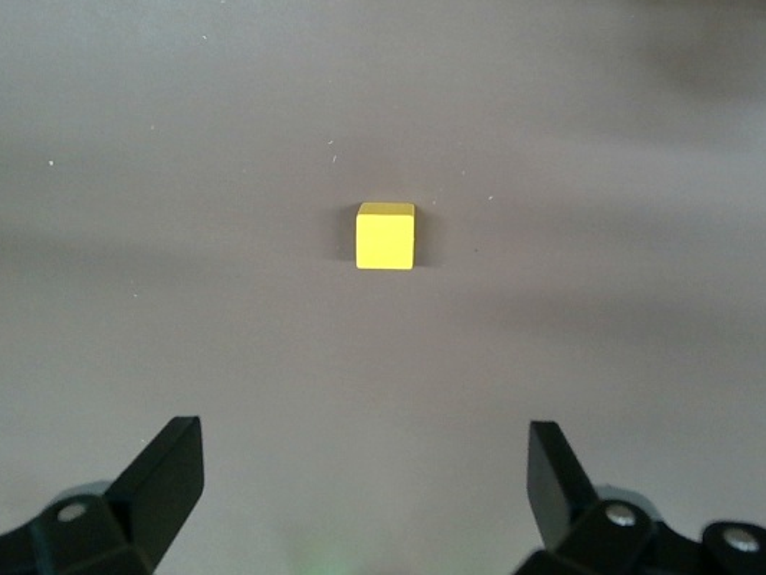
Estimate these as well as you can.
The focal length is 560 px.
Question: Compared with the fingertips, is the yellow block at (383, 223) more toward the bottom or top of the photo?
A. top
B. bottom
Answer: A. top

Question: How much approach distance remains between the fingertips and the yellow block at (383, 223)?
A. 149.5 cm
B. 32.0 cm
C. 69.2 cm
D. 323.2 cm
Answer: B. 32.0 cm

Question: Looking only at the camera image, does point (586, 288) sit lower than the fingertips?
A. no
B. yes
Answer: A. no

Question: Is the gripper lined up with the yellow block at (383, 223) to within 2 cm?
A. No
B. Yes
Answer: A. No

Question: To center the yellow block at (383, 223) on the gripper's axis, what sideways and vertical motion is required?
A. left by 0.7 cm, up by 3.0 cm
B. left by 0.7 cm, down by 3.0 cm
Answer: A. left by 0.7 cm, up by 3.0 cm

